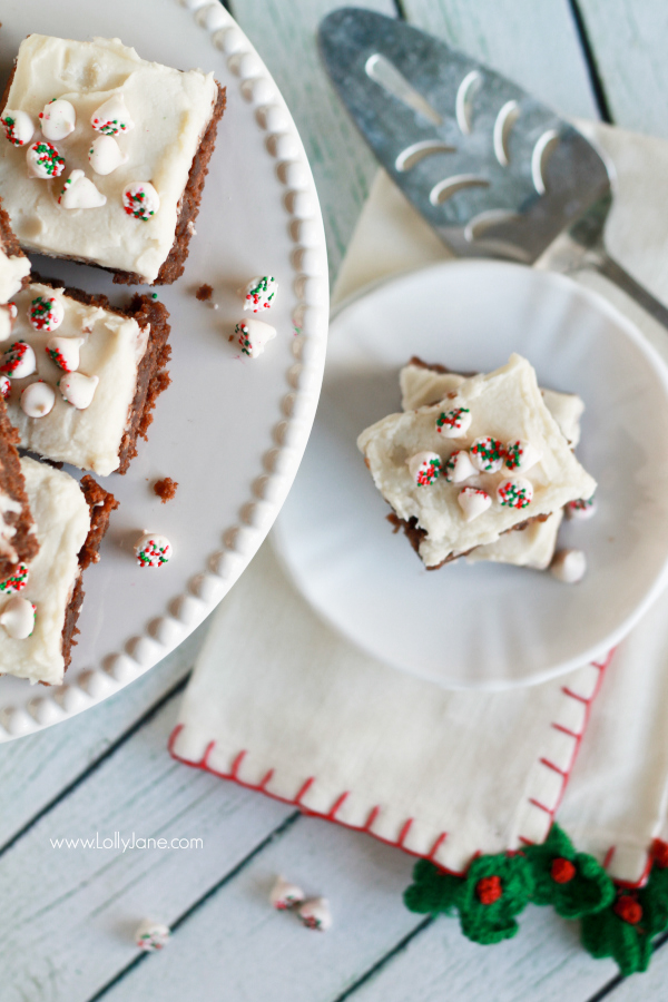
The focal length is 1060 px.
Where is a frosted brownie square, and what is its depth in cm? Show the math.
Location: (473, 462)
Opposite edges: (380, 491), (562, 435)
Apparent size = √((562 − 380)² + (491 − 435)²) = 190 px
Physical size ≈ 5.3 cm
Distance = focal length × physical size ÷ apparent size = 1060 × 5.3 ÷ 190 = 29.6 cm
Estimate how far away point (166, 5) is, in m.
0.255
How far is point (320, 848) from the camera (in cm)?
34.2
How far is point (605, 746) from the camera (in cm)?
33.1
